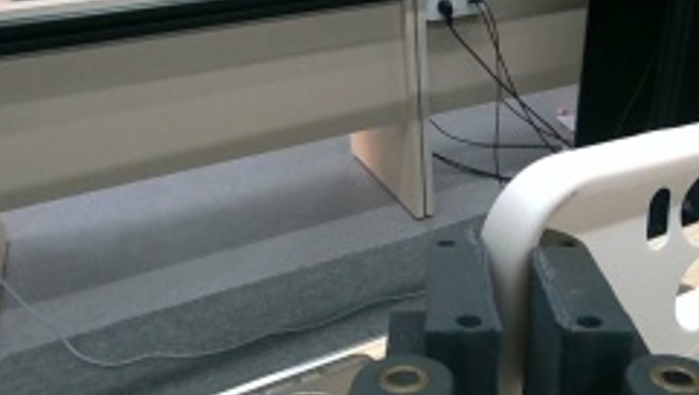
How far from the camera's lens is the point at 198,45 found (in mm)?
1552

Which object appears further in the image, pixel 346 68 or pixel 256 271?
pixel 256 271

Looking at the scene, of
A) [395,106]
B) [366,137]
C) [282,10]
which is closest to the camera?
[282,10]

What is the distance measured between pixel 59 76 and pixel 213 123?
13.22 inches

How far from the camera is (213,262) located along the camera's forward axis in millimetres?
1892

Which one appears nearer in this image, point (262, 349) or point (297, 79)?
point (262, 349)

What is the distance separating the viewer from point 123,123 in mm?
1573

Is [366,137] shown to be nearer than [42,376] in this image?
No

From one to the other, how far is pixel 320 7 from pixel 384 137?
0.971 meters

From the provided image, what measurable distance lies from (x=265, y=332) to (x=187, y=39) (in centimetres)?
71.4

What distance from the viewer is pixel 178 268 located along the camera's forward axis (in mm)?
1895

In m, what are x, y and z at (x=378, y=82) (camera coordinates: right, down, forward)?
(0.084, -0.307, 1.728)

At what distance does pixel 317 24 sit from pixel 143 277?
34.03 inches

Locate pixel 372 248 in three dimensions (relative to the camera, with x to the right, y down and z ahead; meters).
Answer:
(0.073, 0.150, 1.856)

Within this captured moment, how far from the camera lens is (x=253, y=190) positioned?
2.268 meters

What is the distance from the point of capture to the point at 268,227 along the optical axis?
6.660 ft

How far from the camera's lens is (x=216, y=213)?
7.084 feet

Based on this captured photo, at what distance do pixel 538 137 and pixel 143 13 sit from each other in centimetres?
166.8

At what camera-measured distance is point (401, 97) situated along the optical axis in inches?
69.70

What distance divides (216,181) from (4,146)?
895mm

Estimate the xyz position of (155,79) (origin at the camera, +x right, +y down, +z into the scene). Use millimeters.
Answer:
(-438, -267, 1554)

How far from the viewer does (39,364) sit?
1602mm

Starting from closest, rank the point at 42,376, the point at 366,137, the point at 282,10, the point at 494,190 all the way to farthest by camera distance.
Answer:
1. the point at 282,10
2. the point at 42,376
3. the point at 494,190
4. the point at 366,137
